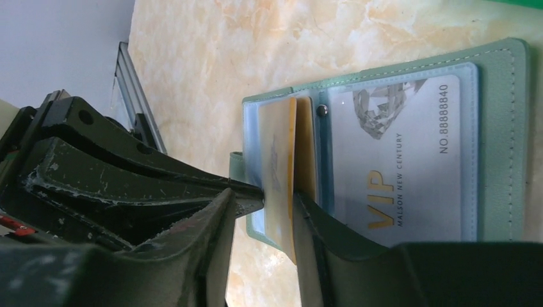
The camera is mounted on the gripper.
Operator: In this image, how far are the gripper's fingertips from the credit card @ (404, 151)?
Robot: 7.2 cm
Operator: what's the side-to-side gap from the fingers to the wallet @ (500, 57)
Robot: right by 8.2 cm
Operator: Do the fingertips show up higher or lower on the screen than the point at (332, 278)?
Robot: higher
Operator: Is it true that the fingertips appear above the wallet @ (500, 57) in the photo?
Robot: no
